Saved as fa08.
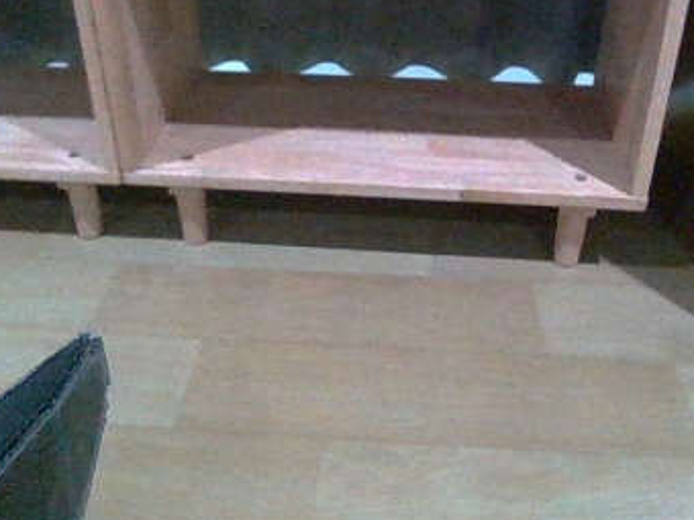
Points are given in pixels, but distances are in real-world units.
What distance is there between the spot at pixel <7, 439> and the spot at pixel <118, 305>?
883 mm
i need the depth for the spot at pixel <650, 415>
808 mm
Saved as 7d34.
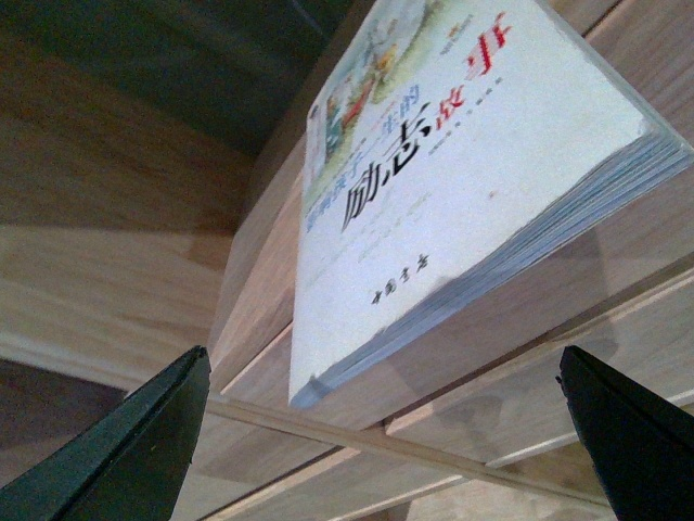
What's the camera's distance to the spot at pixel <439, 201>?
125 mm
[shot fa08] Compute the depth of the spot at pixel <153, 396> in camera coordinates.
831 mm
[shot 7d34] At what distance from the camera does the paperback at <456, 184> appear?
121 mm
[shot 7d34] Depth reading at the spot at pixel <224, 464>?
444 mm
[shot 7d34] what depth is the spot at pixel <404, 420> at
377 mm
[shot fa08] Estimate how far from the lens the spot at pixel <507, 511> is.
724 mm
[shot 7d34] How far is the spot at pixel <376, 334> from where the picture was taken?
129 mm
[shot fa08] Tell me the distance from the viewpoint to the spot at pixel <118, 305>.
935 mm
